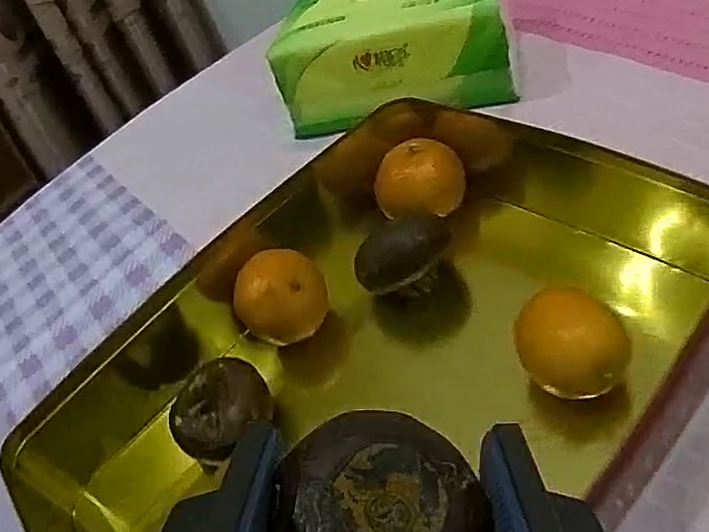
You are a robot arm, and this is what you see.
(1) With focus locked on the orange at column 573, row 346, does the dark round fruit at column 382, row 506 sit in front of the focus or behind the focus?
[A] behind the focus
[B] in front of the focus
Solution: B
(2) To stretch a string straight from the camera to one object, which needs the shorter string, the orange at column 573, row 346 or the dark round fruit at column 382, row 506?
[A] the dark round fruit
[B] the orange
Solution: A
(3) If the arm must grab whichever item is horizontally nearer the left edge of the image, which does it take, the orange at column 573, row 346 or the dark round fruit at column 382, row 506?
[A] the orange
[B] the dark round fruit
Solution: B
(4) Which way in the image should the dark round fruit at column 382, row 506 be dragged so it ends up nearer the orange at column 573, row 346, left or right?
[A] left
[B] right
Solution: B
